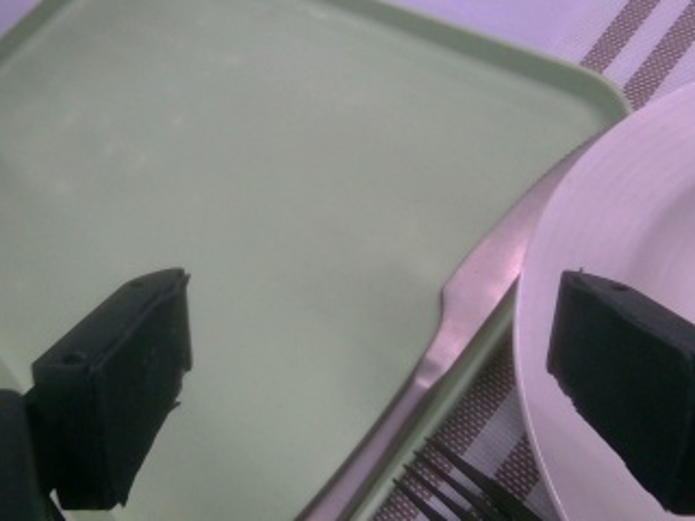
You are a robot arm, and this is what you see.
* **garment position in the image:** Garment not visible.
* **metal fork pixel:** x=489, y=491
* **plate position in the image:** x=689, y=205
* **camera-nearest of the point at x=122, y=185 and the point at x=604, y=100:** The point at x=604, y=100.
